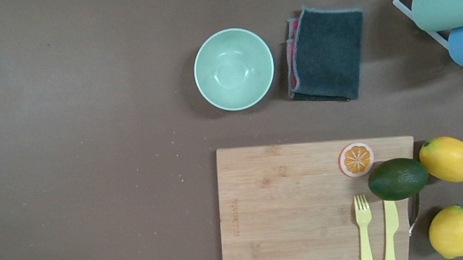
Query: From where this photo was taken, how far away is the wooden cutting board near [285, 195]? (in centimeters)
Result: 58.2 centimeters
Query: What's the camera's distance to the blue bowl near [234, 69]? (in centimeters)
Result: 54.5 centimeters
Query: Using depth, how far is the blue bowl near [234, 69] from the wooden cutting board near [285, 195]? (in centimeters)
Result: 22.7 centimeters
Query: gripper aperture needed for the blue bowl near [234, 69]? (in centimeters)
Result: 11.9 centimeters
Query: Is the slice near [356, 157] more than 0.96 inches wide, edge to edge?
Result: yes
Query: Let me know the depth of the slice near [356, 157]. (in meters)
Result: 0.564 meters
